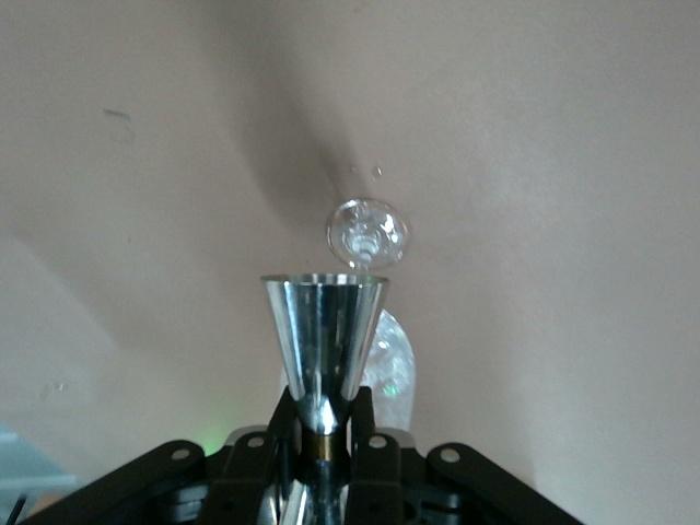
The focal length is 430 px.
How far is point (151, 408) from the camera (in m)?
0.564
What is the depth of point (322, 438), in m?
0.132
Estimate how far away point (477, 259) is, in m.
0.362
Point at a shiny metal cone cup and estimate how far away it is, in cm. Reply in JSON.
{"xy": [324, 312], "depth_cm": 11.6}
